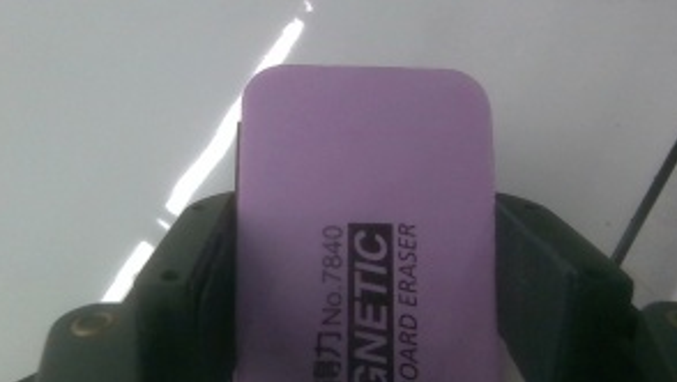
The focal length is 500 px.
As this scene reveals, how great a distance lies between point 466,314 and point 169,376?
4.8 centimetres

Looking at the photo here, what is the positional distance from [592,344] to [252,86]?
0.067m

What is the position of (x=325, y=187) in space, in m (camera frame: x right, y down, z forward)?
(-0.002, -0.001, 0.086)

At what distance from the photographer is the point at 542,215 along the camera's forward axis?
8.4 cm

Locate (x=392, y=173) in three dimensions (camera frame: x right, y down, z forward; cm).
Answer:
(0.9, -0.3, 8.7)

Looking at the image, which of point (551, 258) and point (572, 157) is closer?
point (551, 258)

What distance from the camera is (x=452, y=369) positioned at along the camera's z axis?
0.082m

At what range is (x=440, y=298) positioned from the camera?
0.084m

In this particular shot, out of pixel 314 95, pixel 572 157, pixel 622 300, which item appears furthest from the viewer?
pixel 572 157

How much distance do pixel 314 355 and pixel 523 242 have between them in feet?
0.123

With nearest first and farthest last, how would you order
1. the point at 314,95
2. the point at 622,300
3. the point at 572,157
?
the point at 622,300 < the point at 314,95 < the point at 572,157

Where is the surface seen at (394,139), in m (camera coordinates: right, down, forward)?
(0.010, -0.009, 0.088)

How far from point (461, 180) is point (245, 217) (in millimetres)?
38

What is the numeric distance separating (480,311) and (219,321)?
0.043m

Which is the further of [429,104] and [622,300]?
[429,104]

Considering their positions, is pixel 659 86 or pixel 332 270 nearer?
pixel 332 270

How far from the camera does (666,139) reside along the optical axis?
0.143 meters

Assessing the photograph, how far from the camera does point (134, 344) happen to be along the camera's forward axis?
0.059 m

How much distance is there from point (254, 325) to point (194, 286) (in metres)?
0.018

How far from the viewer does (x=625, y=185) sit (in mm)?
140

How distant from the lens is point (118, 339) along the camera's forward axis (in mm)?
60

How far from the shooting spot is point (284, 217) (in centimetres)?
8.5

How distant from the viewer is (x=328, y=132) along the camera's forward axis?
0.088 meters
